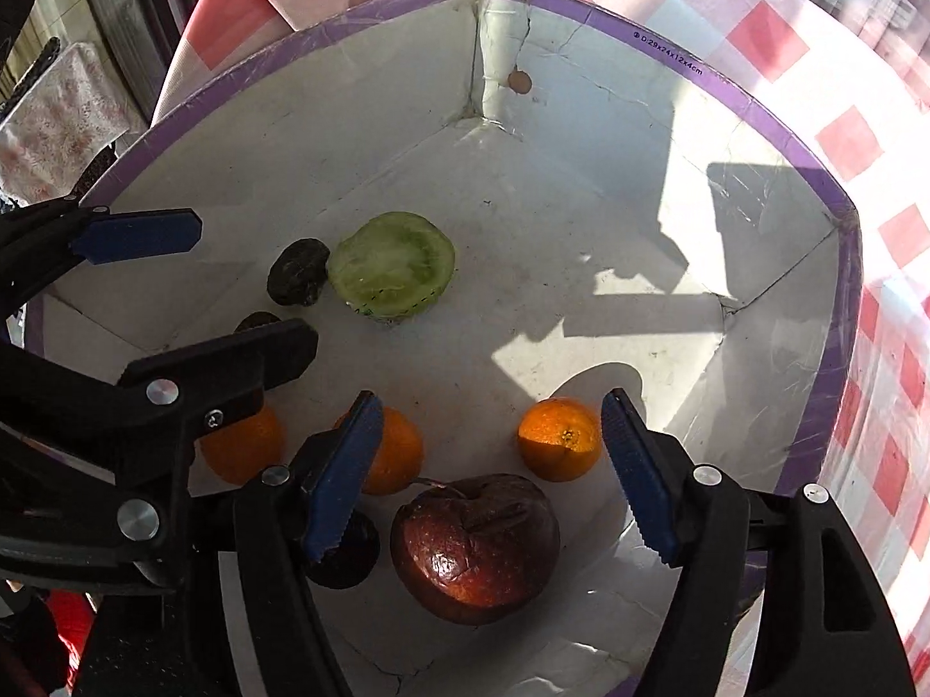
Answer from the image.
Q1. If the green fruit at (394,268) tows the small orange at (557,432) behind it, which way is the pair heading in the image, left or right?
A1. left

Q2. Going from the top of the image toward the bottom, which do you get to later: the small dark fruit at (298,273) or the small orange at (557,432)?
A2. the small orange

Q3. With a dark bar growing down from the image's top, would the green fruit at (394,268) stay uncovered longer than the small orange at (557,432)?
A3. no

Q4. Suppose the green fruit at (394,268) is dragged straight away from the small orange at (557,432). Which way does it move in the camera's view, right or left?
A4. left

